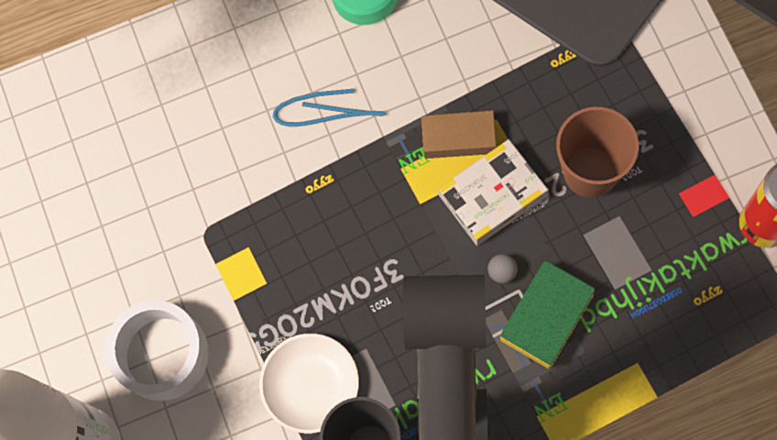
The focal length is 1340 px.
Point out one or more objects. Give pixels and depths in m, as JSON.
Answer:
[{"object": "bowl", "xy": [306, 380], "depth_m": 1.365}]

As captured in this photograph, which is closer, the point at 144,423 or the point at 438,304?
the point at 438,304

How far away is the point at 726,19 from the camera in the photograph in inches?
85.67

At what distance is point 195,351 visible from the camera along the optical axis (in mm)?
1338

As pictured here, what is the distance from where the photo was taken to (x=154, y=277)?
1412mm

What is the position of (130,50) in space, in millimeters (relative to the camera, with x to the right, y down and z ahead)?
(-285, -187, 1484)

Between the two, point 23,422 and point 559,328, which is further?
point 559,328

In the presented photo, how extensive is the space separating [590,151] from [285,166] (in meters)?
0.324

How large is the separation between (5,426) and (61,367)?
0.957 ft

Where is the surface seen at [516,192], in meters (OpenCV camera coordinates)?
(0.131, -0.028, 1.379)

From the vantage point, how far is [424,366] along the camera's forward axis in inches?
40.56

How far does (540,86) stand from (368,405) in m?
0.404

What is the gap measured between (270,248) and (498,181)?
0.816 feet

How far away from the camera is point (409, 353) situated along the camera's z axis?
4.493ft

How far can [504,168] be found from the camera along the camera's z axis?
138.7 centimetres

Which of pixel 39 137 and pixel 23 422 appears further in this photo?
pixel 39 137

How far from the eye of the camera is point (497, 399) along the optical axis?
1.351 metres

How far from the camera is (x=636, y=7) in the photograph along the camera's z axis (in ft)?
4.733
